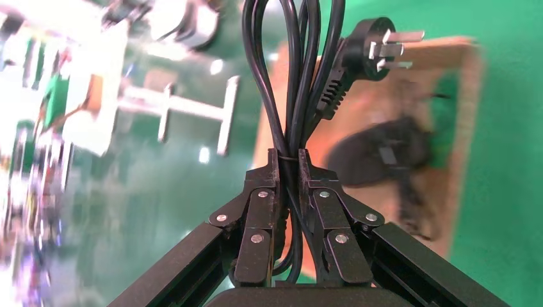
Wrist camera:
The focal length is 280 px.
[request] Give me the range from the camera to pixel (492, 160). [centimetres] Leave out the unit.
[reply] 23.6
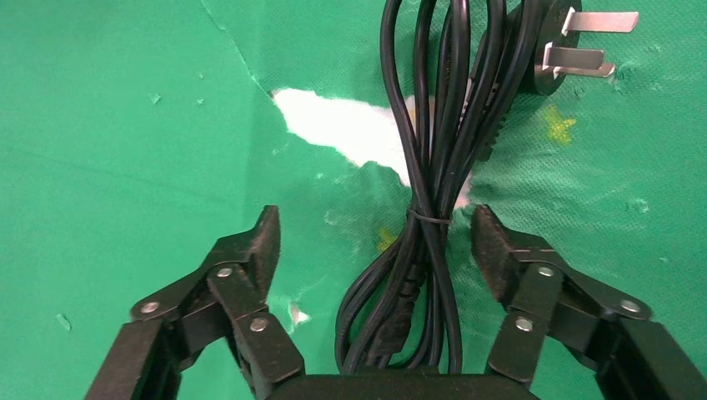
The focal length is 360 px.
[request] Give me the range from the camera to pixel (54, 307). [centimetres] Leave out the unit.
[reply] 26.7
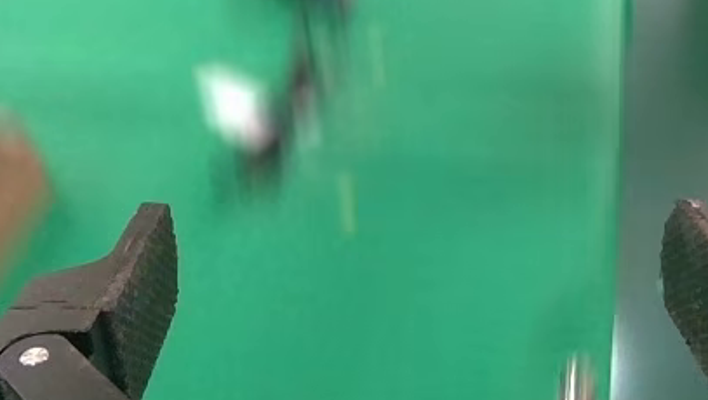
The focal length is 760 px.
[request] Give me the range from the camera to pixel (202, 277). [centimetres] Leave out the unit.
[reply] 47.9
